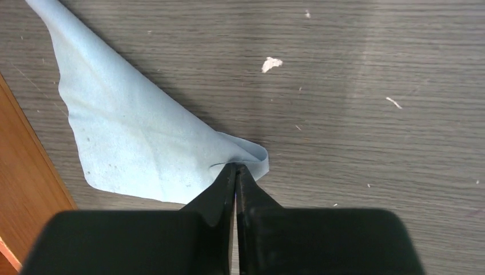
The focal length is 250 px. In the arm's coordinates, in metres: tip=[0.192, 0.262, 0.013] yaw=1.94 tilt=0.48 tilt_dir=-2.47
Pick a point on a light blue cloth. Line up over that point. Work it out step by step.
Light blue cloth: at (131, 138)
Going straight down, the gripper lands at: (235, 166)
Offset right in the picture ≈ -0.064 m
Offset up in the picture ≈ 0.017 m
Picture right, in the arm's axes = (cos(yaw), sin(yaw)) = (cos(1.94), sin(1.94)) = (-0.361, 0.933)
Picture up, in the arm's axes = (-sin(yaw), cos(yaw)) = (-0.933, -0.361)
Move = offset right × picture right + offset up × picture up = -0.064 × (-0.361, 0.933) + 0.017 × (-0.933, -0.361) = (0.007, -0.066) m
Target = tip + move = (0.192, 0.262) + (0.007, -0.066) = (0.199, 0.196) m
Length of the move = √(0.007² + (-0.066)²) = 0.066 m
Lined up before the move (within 0.02 m)? 0.066 ≥ 0.02, so no
